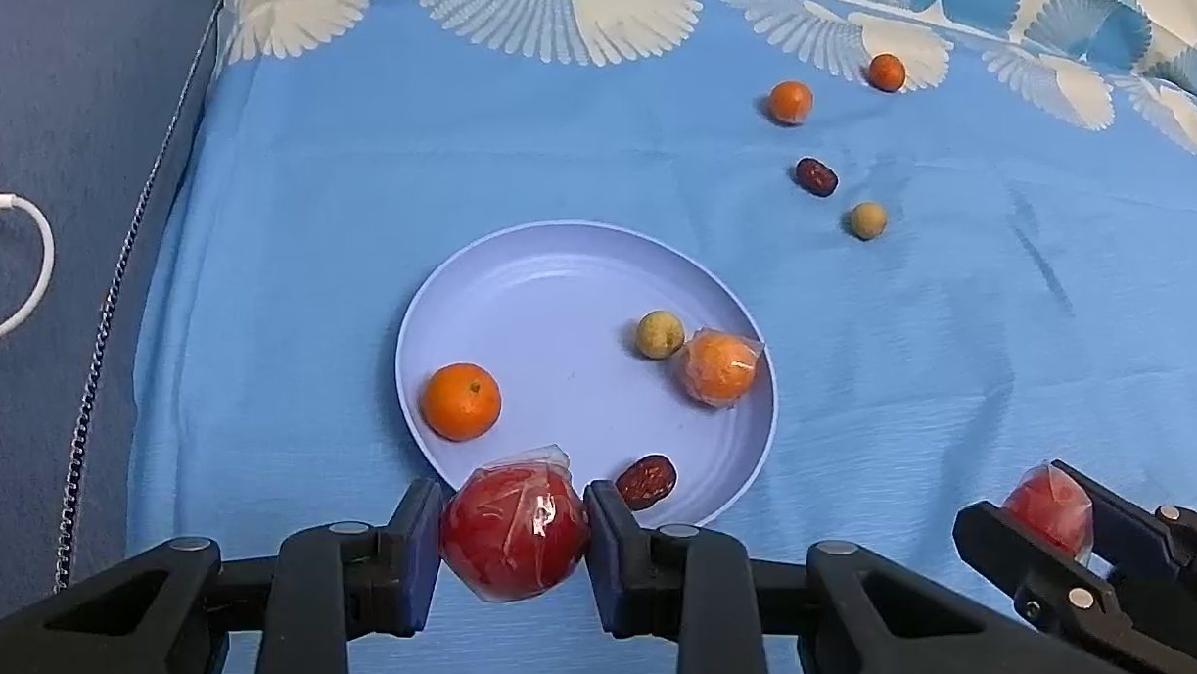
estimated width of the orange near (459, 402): 38 mm
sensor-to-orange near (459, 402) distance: 339 mm
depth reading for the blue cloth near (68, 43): 326 mm
